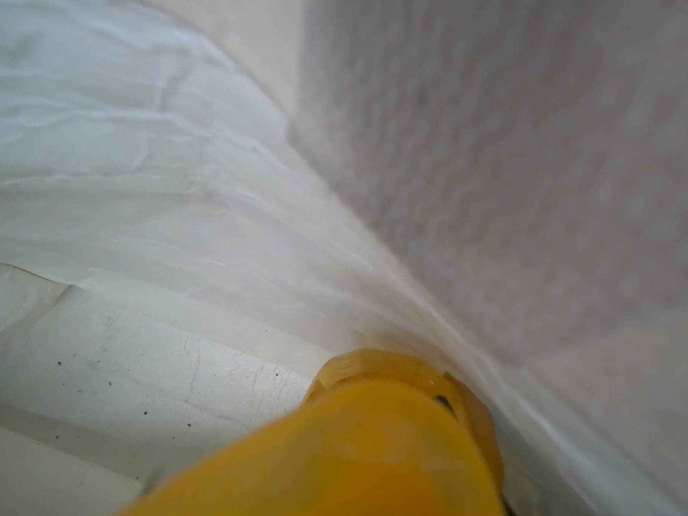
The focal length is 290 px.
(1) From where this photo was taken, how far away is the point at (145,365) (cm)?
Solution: 25.6cm or so.
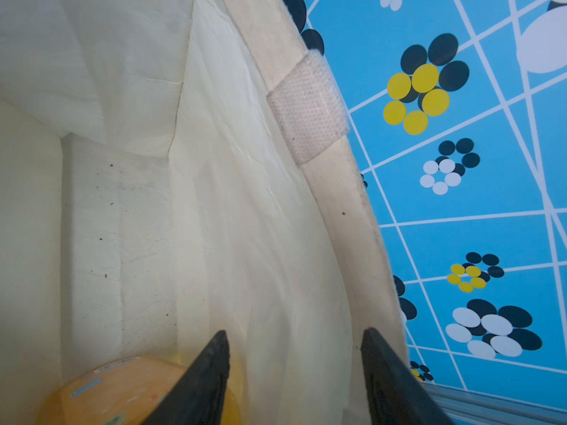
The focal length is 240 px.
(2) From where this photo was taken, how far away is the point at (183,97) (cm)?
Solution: 19.6cm or so.
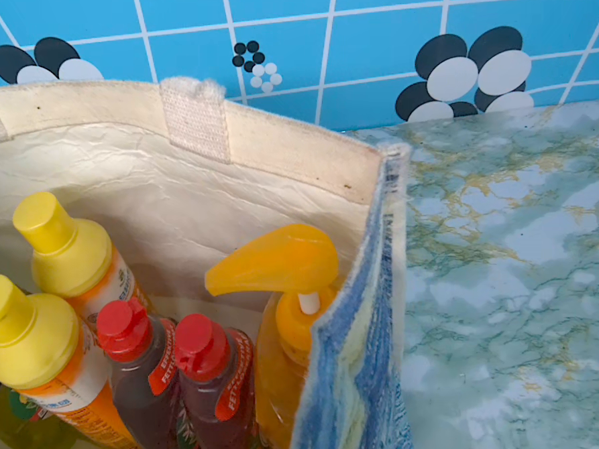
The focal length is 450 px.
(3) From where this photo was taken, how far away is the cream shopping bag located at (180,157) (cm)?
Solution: 23.1cm or so.
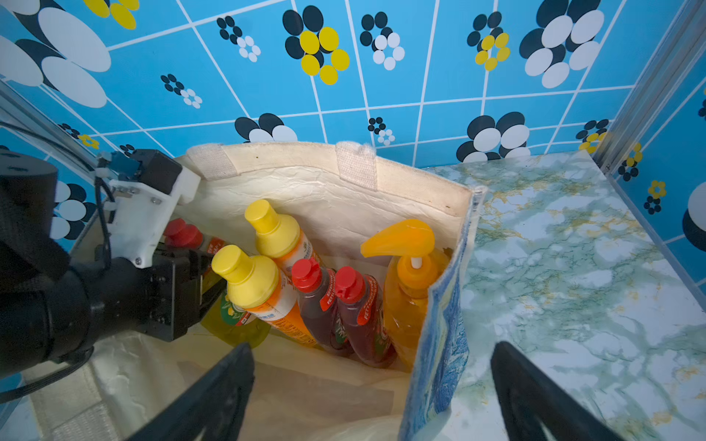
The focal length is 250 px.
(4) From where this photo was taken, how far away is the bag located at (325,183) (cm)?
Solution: 25.5cm or so.
